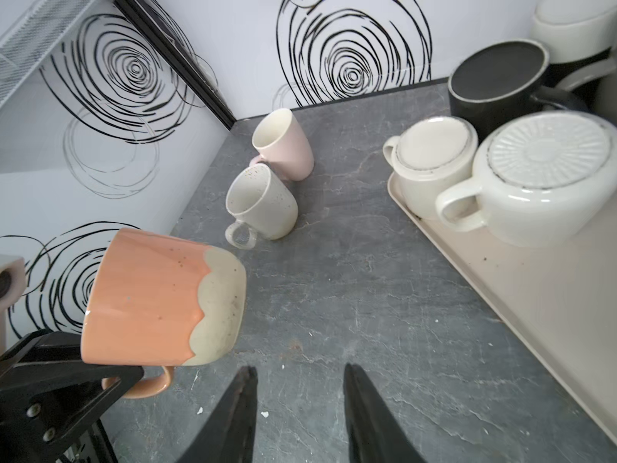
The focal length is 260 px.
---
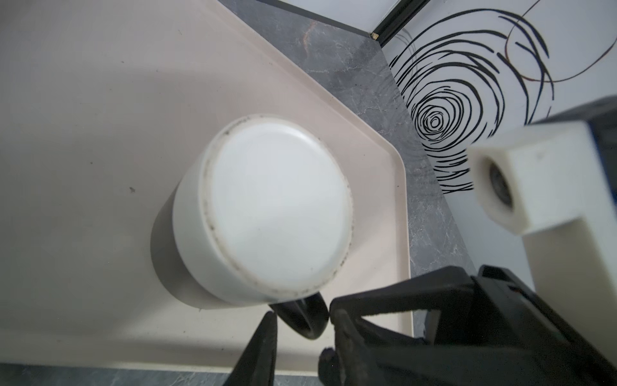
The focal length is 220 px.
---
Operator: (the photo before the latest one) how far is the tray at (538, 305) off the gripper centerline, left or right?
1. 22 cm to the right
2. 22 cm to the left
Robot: 1
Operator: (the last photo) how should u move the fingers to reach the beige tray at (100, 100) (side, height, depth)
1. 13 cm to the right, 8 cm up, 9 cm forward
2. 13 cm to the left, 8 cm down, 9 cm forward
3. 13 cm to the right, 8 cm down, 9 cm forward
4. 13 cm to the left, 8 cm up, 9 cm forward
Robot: 4
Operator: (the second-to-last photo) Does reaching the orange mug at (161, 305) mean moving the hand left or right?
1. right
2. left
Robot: 2
